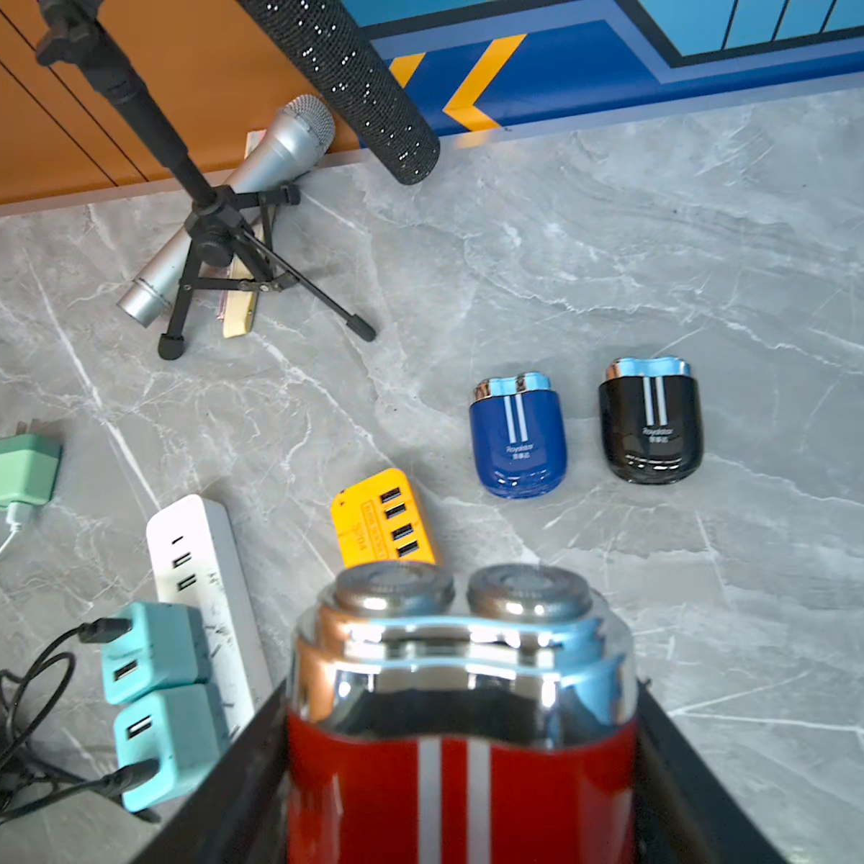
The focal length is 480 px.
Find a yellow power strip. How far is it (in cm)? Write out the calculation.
Position in the image: (376, 511)
Edge pixels: (339, 542), (421, 513)
Apparent span = √((421 − 339)² + (542 − 513)²) = 87 px
True span ≈ 5.0 cm
Depth = focal length × true span / apparent span = 480 × 5.0 / 87 = 27.6 cm
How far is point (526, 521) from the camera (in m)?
0.29
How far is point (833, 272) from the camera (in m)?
0.32
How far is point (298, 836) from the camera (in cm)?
7.1
